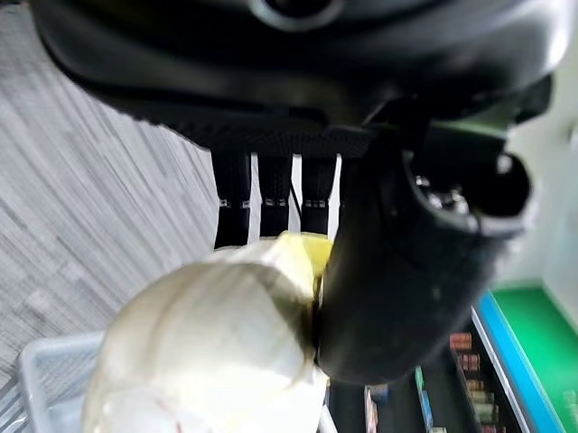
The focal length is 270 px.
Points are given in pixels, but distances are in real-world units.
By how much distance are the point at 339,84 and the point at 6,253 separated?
0.92m

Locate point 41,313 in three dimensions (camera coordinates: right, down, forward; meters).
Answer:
(-0.655, 0.212, 0.680)

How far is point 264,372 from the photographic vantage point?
3.31 inches

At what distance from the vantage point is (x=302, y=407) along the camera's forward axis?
93 millimetres

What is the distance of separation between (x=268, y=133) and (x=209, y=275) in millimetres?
50

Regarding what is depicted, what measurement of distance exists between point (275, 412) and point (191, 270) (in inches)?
2.08

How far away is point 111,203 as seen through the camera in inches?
35.61

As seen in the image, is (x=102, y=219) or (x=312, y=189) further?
(x=102, y=219)

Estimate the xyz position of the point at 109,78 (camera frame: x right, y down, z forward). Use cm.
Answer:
(-3.6, -2.8, 5.0)

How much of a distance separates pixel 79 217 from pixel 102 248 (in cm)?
11.1

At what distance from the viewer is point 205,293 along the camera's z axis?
86 mm

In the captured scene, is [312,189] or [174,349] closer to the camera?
[174,349]

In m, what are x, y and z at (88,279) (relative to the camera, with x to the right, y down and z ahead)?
(-0.628, 0.147, 0.798)

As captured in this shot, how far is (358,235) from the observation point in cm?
6.1

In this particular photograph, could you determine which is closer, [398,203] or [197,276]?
[398,203]

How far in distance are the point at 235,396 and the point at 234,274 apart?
0.117 ft

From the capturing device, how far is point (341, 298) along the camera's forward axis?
0.07 m

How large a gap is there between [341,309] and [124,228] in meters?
1.06

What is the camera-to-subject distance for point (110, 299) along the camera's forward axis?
851 millimetres

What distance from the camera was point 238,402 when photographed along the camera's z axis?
0.261 ft

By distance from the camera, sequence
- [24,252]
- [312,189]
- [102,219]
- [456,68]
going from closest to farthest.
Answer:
[456,68], [312,189], [24,252], [102,219]

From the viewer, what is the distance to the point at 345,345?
0.256 feet

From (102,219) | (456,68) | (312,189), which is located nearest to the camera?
(456,68)
